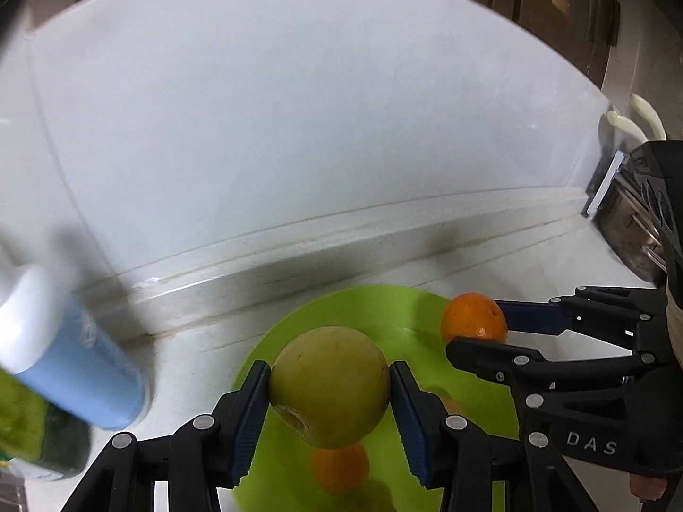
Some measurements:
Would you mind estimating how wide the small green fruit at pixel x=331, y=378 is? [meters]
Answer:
My estimate is 0.046 m.
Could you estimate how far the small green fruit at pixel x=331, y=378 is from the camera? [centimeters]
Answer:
Around 9.8 cm.
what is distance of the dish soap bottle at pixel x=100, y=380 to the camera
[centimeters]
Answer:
Approximately 12.0 cm.
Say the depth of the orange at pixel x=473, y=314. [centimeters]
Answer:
14.4 cm from the camera.
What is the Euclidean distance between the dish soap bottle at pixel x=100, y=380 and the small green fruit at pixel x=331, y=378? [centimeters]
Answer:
Just about 13.3 cm.
